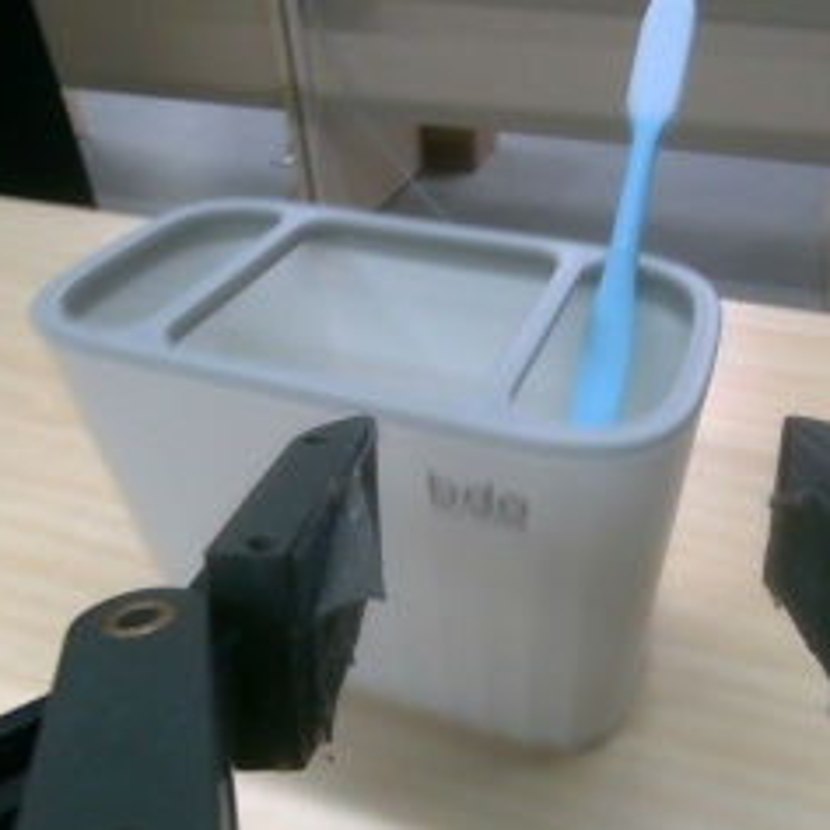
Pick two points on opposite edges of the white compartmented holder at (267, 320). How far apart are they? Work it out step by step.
Real size ≈ 13.3 cm
Edges: (68, 379), (672, 520)
Size in pixels = √((672 - 68)² + (520 - 379)²) = 620 px
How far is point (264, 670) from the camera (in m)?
0.07
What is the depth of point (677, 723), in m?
0.21
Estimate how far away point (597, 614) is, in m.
0.16
